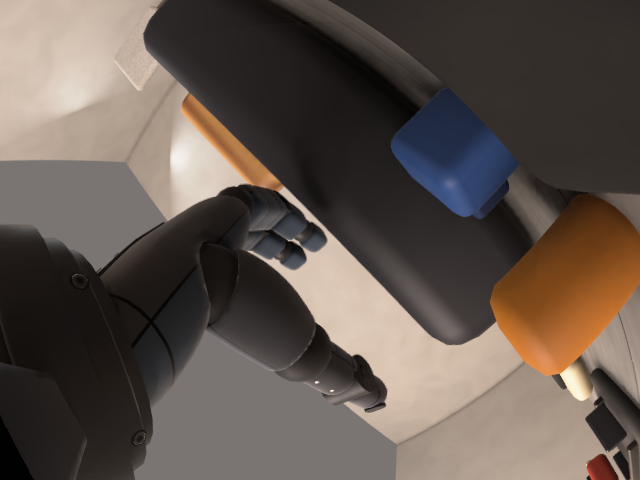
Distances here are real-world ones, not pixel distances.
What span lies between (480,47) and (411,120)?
0.107m

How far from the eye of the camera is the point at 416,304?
0.628 feet

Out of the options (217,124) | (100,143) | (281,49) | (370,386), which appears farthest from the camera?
(100,143)

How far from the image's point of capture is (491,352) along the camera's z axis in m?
2.115

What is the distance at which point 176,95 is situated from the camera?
7.824 feet

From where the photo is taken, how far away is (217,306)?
6.7 centimetres

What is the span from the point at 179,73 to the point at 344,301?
2273 mm

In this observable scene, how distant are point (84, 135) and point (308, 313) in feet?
10.108

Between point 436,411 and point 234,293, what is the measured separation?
3.130 meters

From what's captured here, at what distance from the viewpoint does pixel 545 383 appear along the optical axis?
1.619m

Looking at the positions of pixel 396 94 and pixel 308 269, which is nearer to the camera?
pixel 396 94

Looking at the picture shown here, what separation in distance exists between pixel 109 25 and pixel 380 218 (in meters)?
2.596

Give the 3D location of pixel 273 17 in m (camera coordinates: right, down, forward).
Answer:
(-0.038, -0.182, 0.174)

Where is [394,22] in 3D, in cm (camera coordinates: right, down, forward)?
(1.2, -3.4, 3.3)

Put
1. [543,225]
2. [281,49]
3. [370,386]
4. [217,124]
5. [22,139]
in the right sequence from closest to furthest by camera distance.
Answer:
[370,386] < [543,225] < [281,49] < [217,124] < [22,139]

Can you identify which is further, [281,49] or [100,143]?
[100,143]

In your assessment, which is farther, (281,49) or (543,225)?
(281,49)

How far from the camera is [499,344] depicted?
2086 mm

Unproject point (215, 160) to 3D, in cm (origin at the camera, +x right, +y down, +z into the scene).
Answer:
(-97.7, -74.3, 239.7)

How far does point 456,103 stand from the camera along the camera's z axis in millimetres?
104

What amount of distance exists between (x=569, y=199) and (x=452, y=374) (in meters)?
2.759

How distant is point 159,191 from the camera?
2.606m

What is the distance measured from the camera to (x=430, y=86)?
0.448ft
